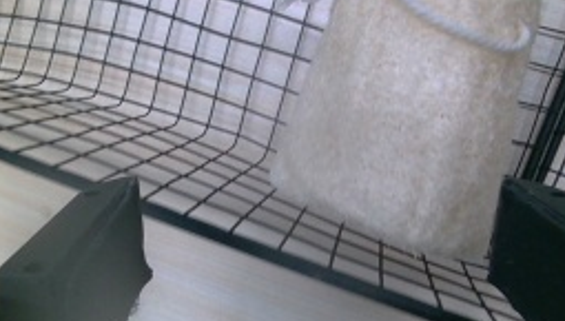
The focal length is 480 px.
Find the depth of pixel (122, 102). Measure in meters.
0.208 meters

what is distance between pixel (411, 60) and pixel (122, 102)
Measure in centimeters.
13.4 centimeters

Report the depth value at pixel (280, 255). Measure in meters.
0.113 meters

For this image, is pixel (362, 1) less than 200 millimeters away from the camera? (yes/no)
Yes

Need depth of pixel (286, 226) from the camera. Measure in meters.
0.196 meters

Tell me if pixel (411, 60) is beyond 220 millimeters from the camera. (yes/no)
No

